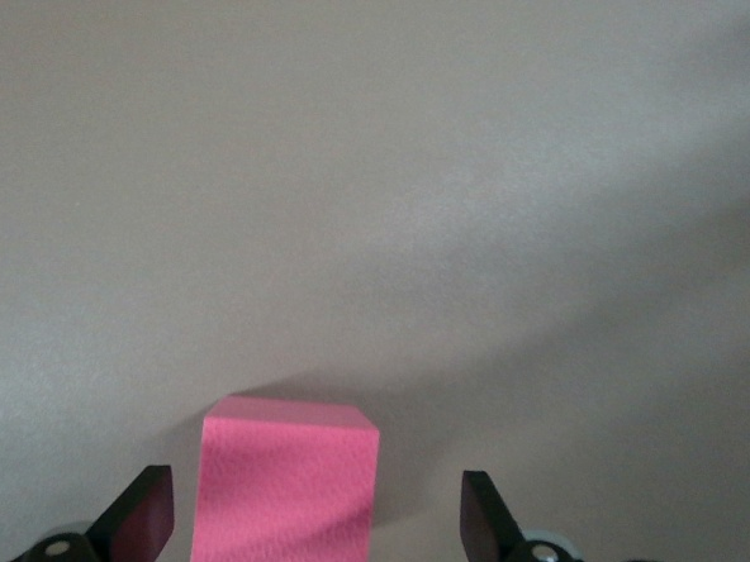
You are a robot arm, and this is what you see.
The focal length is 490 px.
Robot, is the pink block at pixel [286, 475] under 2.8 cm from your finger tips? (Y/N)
Y

